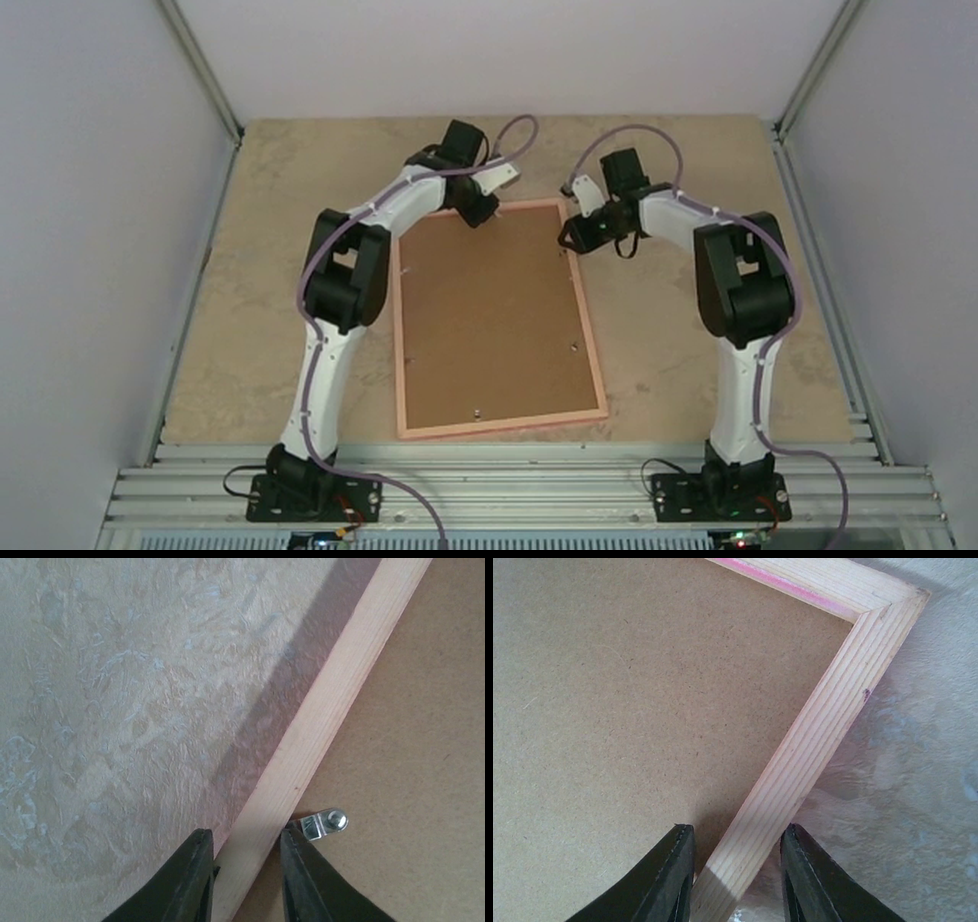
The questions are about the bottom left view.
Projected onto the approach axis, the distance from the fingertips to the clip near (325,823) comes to 1.0 centimetres.
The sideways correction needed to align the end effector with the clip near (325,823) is 2.7 centimetres right.
